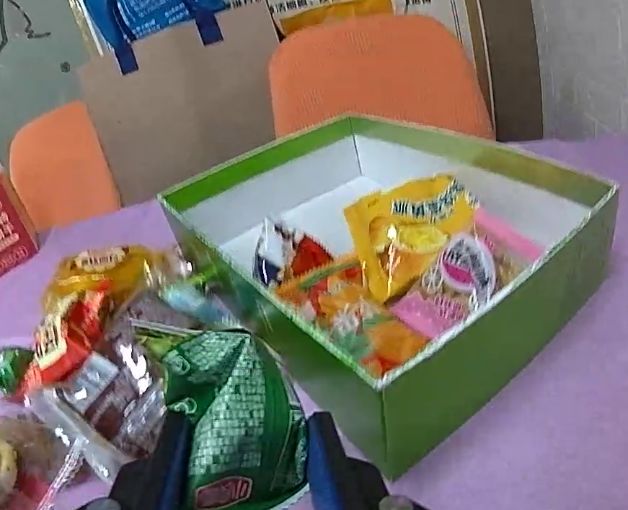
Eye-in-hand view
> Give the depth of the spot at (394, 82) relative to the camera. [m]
0.698 m
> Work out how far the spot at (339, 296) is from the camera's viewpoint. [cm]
25.7 cm
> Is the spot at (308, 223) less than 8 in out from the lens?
No
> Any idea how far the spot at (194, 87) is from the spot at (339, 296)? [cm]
69.8 cm
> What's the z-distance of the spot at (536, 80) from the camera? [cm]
96.3 cm
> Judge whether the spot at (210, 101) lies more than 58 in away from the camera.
No
